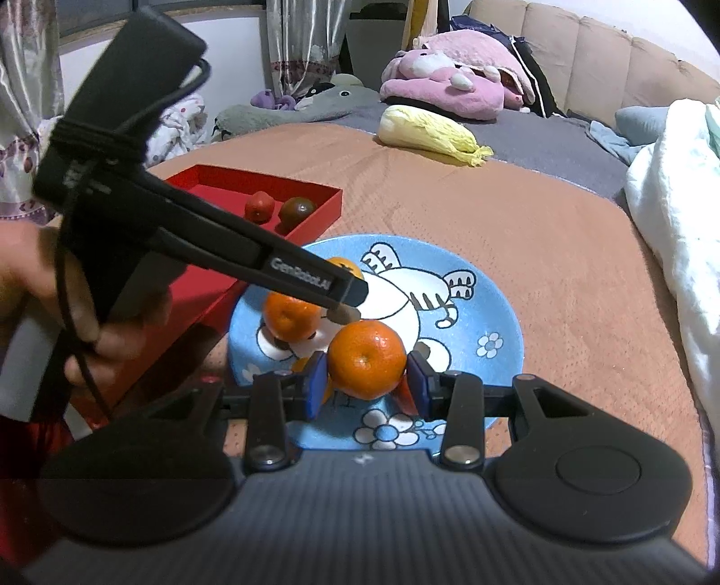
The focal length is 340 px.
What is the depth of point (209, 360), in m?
0.209
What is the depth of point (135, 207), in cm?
8.8
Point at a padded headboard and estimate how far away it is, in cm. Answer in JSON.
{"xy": [598, 69], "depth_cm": 114.6}
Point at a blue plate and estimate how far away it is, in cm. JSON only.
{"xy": [436, 299], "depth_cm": 27.5}
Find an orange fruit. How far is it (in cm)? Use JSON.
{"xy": [366, 354], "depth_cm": 13.4}
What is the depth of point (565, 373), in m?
0.214
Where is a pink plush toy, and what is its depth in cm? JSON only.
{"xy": [426, 76], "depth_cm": 83.4}
